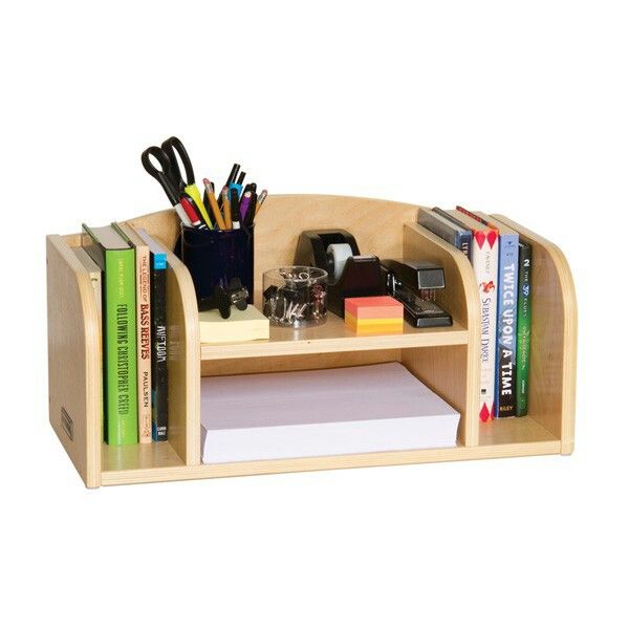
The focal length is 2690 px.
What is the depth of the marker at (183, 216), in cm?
440.5
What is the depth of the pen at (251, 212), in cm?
446.3
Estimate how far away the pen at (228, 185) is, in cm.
448.3
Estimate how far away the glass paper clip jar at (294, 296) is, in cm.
433.0
